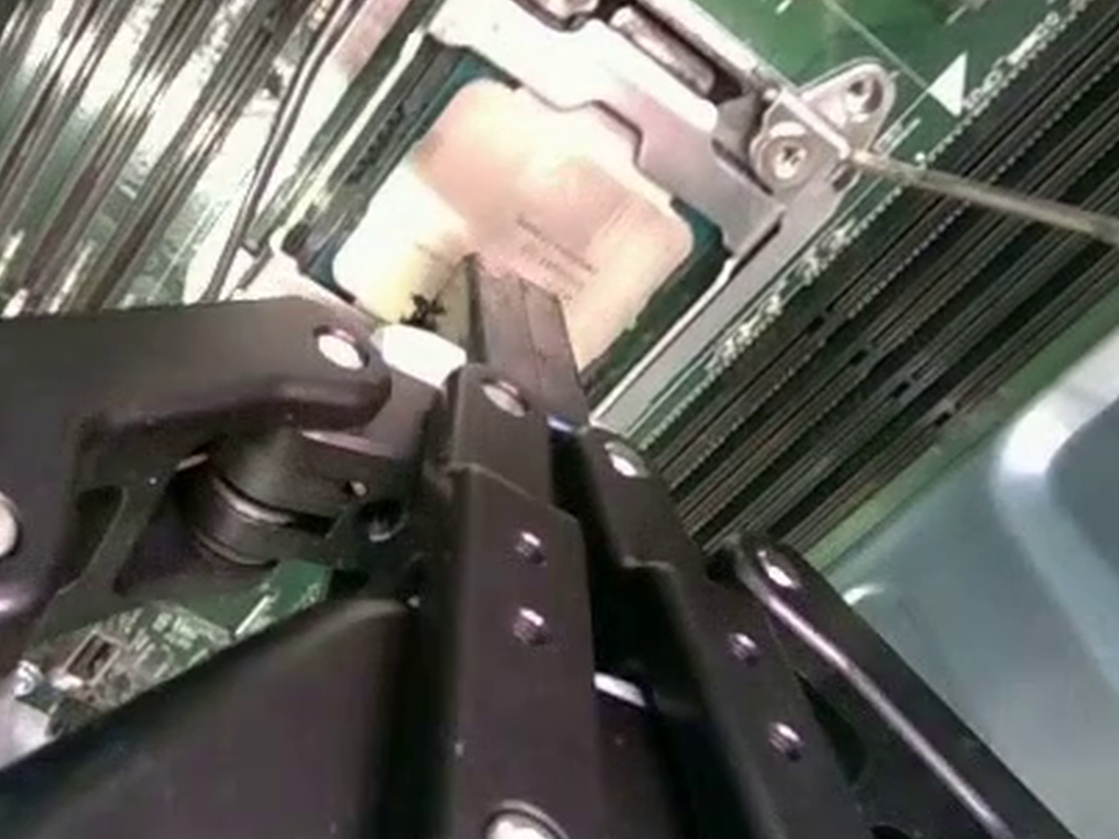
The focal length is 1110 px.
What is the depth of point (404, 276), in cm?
16.8
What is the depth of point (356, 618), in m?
0.087
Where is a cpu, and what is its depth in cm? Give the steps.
Position in the image: (578, 187)
Opposite edges: (411, 153), (626, 330)
Apparent span = sqrt((626 - 411)^2 + (330 - 153)^2) = 278 px
Actual span ≈ 4.3 cm
Distance from the camera = focal length * actual span / apparent span = 1110 * 4.3 / 278 = 17.2 cm
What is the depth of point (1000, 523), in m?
0.182
